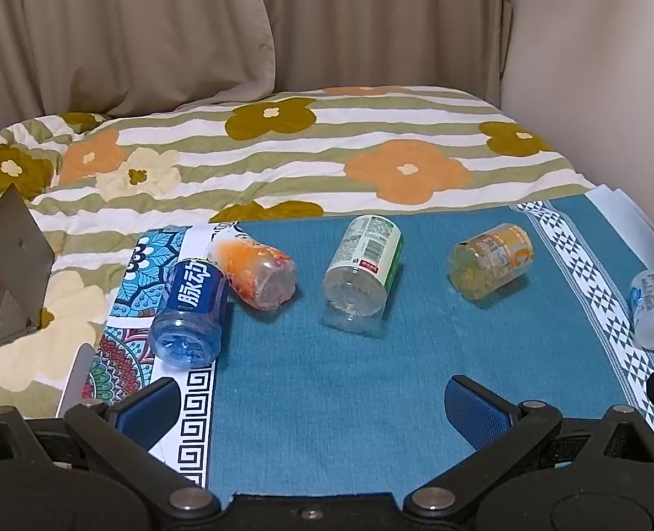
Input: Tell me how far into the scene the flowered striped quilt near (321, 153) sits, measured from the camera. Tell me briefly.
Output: About 99.8 centimeters from the camera.
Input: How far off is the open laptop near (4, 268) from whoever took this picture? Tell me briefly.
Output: Approximately 54.1 centimeters.
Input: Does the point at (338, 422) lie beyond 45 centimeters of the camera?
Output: no
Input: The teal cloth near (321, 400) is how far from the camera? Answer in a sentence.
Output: It's roughly 32.7 centimeters from the lens.
